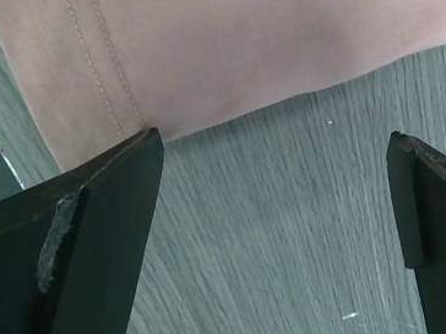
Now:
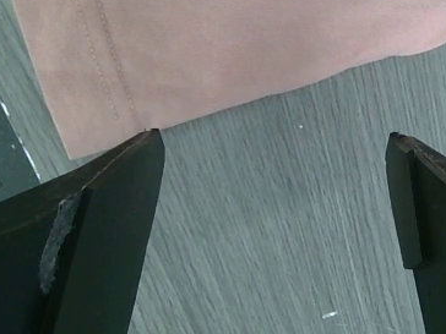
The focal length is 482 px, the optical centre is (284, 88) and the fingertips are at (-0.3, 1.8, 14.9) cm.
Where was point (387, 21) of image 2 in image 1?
[443, 4]
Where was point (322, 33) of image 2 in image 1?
[366, 20]
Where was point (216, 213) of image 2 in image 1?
[230, 219]
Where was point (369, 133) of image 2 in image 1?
[406, 128]
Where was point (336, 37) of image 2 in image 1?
[382, 24]
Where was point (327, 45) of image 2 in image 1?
[371, 34]
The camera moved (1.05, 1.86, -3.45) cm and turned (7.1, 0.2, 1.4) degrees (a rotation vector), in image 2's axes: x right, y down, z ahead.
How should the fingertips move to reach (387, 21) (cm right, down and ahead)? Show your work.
In image 1: (443, 4)
Lens distortion: small
Without the rotation = (443, 4) rotated by (-7.1, -0.2, -1.4) degrees = (438, 61)
Shift in x = 438 - 387 = 51 px
Pixels from centre = 438 - 284 = 154 px
Depth = (focal length · move right - pixels from centre · move ahead) / shift = (482 · 1.05 - 154 · (-3.45)) / 51 = (506.1 - (-531.3)) / 51 = 1037.4 / 51 = 20.3 cm
Right of the camera = (x - centre x) · depth / focal length = (387 - 284) · 20.3 / 482 = 4.3 cm
Down from the camera = (y - centre y) · depth / focal length = (21 - 88) · 20.3 / 482 = -2.8 cm
Offset = (right, down, depth) - fingertips = (4.3, -2.8, 20.3) - (-0.3, 1.8, 14.9) = (4.6, -4.6, 5.4) cm
Between the fingers? no
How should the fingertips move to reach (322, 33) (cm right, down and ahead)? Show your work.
In image 1: (366, 20)
Lens distortion: small
Without the rotation = (366, 20) rotated by (-7.1, -0.2, -1.4) degrees = (363, 78)
Shift in y = 78 - 33 = 45 px
Pixels from centre = 78 - 88 = -10 px
Depth = (focal length · move down - pixels from centre · move ahead) / shift = (482 · 1.86 - (-10) · (-3.45)) / 45 = (896.52 - 34.5) / 45 = 862.02 / 45 = 19.2 cm
Right of the camera = (x - centre x) · depth / focal length = (322 - 284) · 19.2 / 482 = 1.5 cm
Down from the camera = (y - centre y) · depth / focal length = (33 - 88) · 19.2 / 482 = -2.2 cm
Offset = (right, down, depth) - fingertips = (1.5, -2.2, 19.2) - (-0.3, 1.8, 14.9) = (1.8, -4.0, 4.3) cm
Between the fingers? no
